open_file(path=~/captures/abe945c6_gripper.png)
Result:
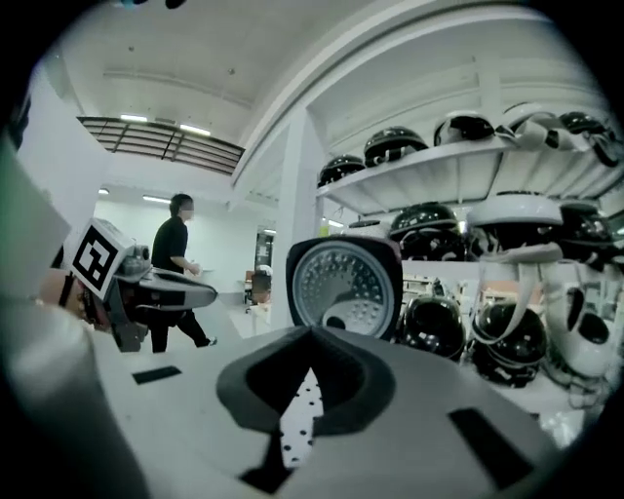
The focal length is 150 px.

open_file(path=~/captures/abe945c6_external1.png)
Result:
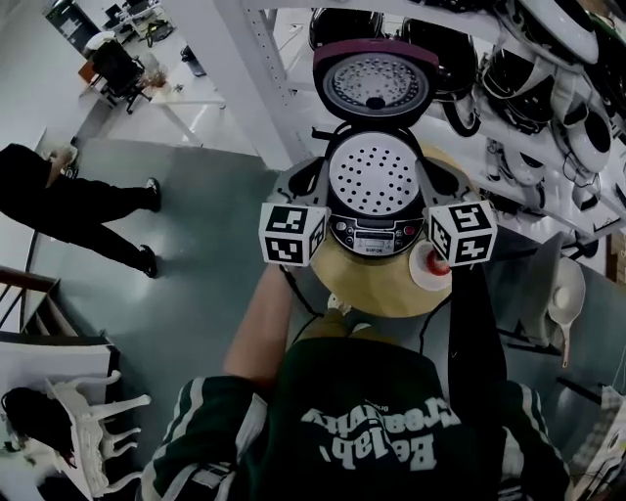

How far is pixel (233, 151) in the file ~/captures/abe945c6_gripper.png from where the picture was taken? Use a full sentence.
Pixel (233, 151) in the file ~/captures/abe945c6_gripper.png appears at a camera distance of 2875 mm.
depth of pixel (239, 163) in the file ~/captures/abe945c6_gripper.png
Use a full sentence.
Pixel (239, 163) in the file ~/captures/abe945c6_gripper.png has a depth from the camera of 2268 mm.
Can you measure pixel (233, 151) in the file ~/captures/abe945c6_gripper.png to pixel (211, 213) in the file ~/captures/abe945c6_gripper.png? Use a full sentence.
The 3D distance between pixel (233, 151) in the file ~/captures/abe945c6_gripper.png and pixel (211, 213) in the file ~/captures/abe945c6_gripper.png comes to 1727 mm.
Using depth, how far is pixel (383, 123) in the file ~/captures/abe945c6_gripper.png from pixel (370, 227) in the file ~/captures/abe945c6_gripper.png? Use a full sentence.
The distance separating pixel (383, 123) in the file ~/captures/abe945c6_gripper.png and pixel (370, 227) in the file ~/captures/abe945c6_gripper.png is roughly 1416 mm.
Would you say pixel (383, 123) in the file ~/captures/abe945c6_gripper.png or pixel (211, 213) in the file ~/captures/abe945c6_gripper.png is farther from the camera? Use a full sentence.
Between pixel (211, 213) in the file ~/captures/abe945c6_gripper.png and pixel (383, 123) in the file ~/captures/abe945c6_gripper.png, the one that lies farther from the camera is pixel (211, 213) in the file ~/captures/abe945c6_gripper.png.
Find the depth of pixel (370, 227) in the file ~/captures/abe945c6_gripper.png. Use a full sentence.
Looking through the camera, pixel (370, 227) in the file ~/captures/abe945c6_gripper.png is about 666 mm away.
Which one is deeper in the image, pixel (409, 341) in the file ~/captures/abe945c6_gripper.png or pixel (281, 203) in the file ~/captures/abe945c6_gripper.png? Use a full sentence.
Between pixel (281, 203) in the file ~/captures/abe945c6_gripper.png and pixel (409, 341) in the file ~/captures/abe945c6_gripper.png, the more distant from the lens is pixel (281, 203) in the file ~/captures/abe945c6_gripper.png.
